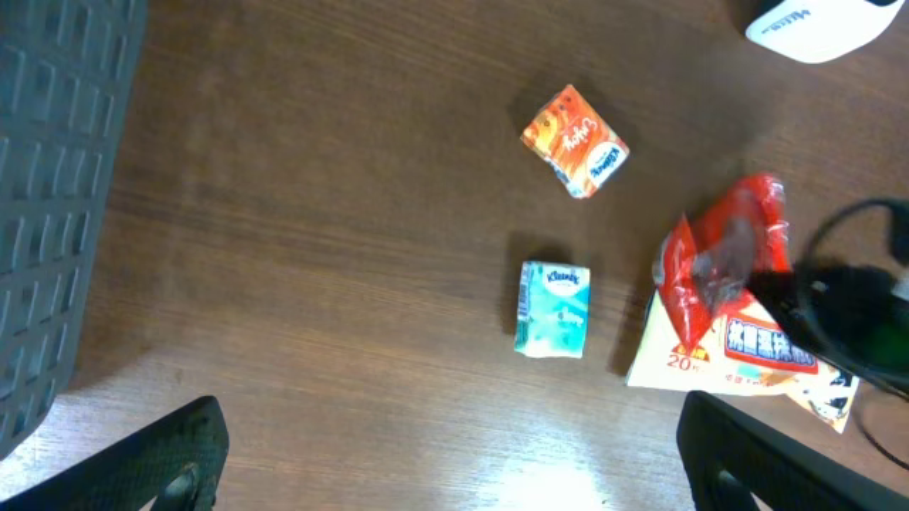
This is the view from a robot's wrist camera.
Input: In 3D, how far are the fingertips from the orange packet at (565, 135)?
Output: Close to 303 mm.
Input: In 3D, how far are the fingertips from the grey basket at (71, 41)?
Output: Close to 283 mm.
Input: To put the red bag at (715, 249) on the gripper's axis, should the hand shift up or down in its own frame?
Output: Move down.
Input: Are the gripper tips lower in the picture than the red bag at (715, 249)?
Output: Yes.
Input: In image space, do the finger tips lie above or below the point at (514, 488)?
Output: In the camera image, the finger tips are above the point at (514, 488).
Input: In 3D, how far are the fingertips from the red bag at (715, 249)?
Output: Close to 367 mm.
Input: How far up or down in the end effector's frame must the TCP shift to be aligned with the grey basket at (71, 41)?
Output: Go 68 mm up.
